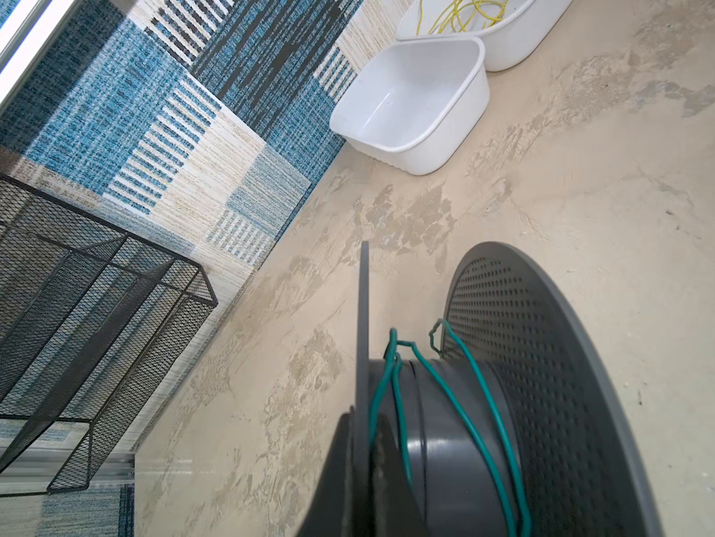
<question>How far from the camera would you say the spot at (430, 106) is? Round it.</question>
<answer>0.45 m</answer>
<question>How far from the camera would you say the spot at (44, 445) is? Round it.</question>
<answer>0.53 m</answer>
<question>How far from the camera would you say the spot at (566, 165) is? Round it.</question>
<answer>0.28 m</answer>
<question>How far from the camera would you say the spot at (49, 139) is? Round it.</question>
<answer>0.40 m</answer>
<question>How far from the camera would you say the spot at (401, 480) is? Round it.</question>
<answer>0.07 m</answer>
